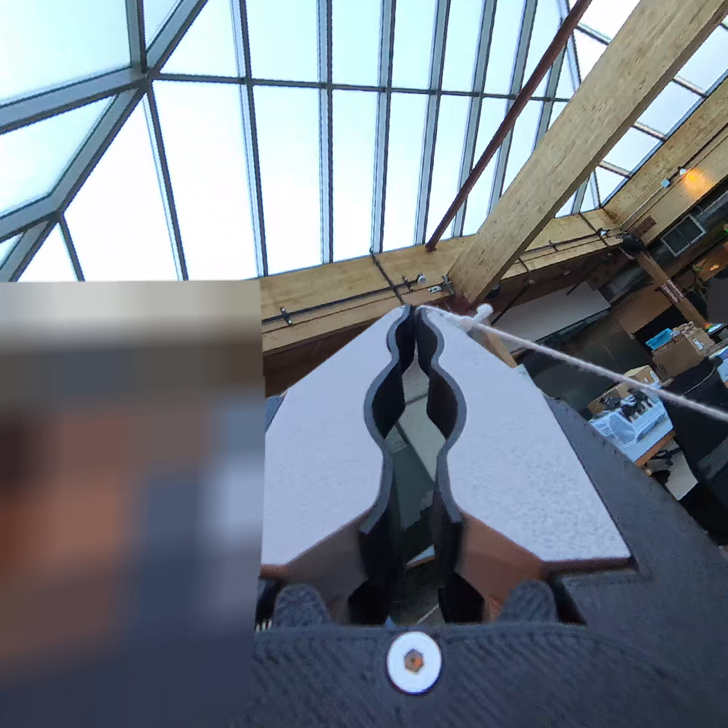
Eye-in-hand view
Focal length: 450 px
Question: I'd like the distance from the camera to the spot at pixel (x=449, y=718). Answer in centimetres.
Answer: I'd estimate 4.7 centimetres.

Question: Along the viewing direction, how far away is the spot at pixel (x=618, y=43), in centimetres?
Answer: Looks like 343.5 centimetres.

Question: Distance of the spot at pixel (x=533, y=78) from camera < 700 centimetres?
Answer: yes

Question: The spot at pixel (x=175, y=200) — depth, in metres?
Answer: Around 4.538 metres.

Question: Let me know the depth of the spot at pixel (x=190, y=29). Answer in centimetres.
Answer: Looks like 386.0 centimetres.

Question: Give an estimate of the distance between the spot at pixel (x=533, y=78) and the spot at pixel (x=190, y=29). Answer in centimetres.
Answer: Best guess: 305.9 centimetres.

